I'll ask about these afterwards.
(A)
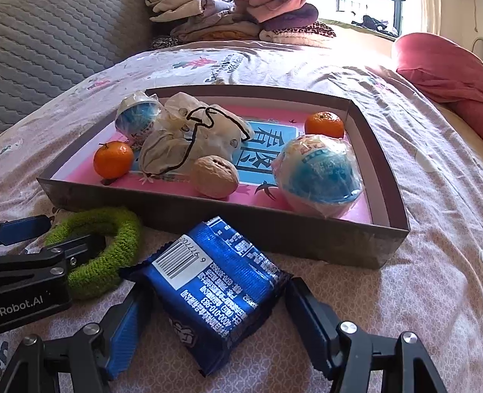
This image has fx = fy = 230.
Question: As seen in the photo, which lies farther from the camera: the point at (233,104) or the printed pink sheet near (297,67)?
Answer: The printed pink sheet near (297,67).

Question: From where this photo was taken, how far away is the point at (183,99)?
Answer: ~18.7 cm.

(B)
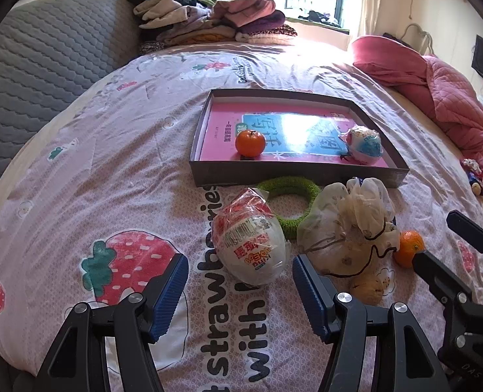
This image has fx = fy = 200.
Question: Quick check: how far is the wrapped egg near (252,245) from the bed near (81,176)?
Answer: ~27.2 cm.

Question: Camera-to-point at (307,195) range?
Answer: ~20.9 cm.

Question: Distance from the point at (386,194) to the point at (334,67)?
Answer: ~70.0 cm.

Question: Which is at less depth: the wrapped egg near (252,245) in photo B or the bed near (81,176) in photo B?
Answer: The wrapped egg.

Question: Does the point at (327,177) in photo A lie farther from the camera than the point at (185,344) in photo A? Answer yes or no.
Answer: Yes.

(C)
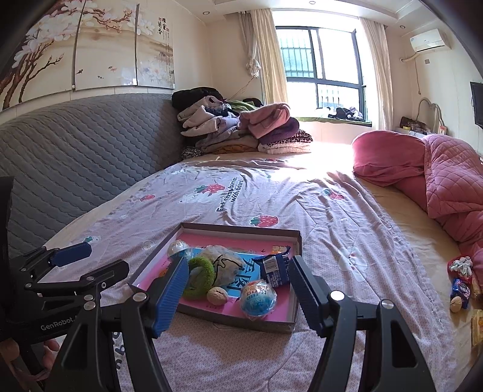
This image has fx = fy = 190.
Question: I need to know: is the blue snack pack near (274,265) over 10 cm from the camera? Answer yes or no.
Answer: Yes.

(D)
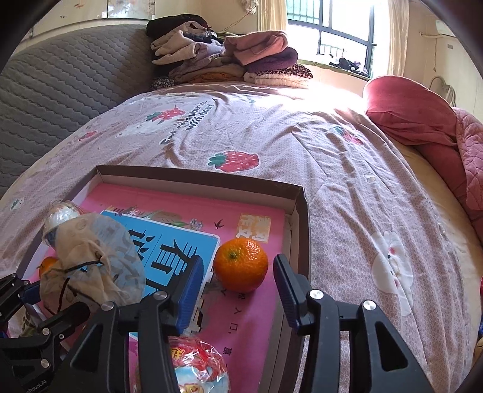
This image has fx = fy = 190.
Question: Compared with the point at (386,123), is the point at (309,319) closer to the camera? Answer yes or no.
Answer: Yes.

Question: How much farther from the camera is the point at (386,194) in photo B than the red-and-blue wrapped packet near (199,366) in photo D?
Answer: 9.1 cm.

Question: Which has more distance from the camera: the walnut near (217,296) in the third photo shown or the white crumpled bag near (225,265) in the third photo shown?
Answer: The white crumpled bag.

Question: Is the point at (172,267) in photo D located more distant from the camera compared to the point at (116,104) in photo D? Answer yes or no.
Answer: No.

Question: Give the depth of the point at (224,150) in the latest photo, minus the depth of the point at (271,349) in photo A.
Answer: 19.4 cm.

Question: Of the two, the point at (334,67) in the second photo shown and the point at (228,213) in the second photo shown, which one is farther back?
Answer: The point at (334,67) in the second photo shown.

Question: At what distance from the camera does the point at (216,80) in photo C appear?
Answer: ~230.6 cm.

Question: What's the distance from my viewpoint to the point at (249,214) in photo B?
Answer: ~14.1 cm.

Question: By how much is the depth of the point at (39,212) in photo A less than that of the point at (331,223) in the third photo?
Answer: 27.2 cm.

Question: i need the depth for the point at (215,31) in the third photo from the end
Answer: ~90.7 cm.

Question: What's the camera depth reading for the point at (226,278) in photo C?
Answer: ~30.1 cm.

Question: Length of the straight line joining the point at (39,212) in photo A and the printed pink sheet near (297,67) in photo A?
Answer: ~54.5 cm.

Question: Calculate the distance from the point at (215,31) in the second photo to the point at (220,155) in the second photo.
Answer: ~114.2 cm.

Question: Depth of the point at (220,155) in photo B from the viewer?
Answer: ~26.2 cm.

